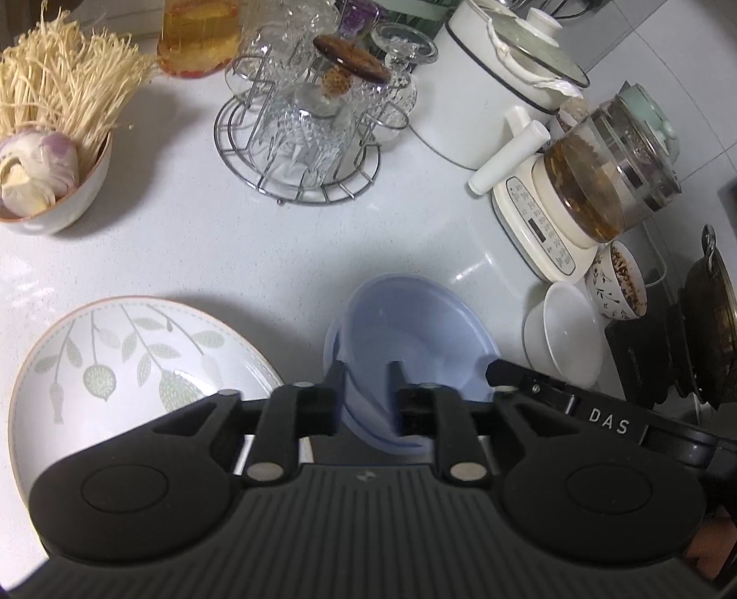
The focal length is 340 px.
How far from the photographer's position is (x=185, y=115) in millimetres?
271

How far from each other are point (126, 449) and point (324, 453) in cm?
18.5

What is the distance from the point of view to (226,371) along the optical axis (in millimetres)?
187

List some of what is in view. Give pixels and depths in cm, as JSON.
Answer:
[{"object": "pale blue plastic bowl", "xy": [409, 322], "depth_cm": 22.7}, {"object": "leaf-patterned plate", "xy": [129, 360], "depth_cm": 16.6}, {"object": "white pot", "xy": [498, 83], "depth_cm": 28.6}]

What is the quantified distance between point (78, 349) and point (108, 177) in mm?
159

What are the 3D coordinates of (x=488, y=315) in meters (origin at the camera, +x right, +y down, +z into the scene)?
(0.122, 0.026, 0.335)

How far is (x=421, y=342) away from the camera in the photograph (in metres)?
0.232

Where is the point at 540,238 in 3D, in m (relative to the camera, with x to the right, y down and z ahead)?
(0.202, -0.059, 0.367)

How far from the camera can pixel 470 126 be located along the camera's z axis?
0.345 metres

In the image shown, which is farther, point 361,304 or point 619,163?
point 619,163

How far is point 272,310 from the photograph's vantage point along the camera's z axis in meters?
0.248

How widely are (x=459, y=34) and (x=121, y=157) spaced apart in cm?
35.1

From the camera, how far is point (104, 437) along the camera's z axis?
0.512ft

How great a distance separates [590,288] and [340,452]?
0.416 meters

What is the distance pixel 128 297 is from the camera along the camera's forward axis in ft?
0.516

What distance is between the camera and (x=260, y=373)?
0.590 ft

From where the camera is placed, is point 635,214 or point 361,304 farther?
point 635,214

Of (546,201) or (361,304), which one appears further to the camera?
(546,201)
